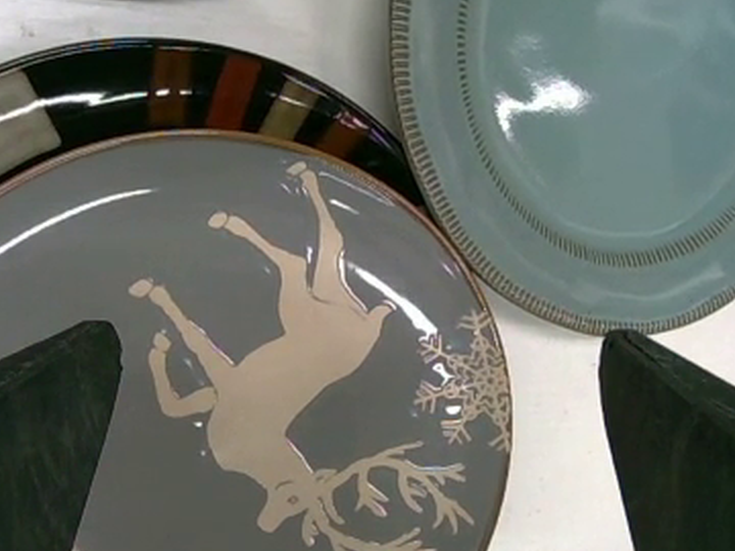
Operator: Find the grey deer plate. Give the pixel, then the depth in cm.
Robot: 229,423, 26.9 centimeters
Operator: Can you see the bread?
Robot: no
Operator: Tell me the distance between the surface at 123,145 and the teal plate at 638,35. Give it in cm.
Robot: 19.8 centimeters
Operator: I want to know how far the surface at 674,537 is from the camera. Give it in cm.
Robot: 11.2 centimeters
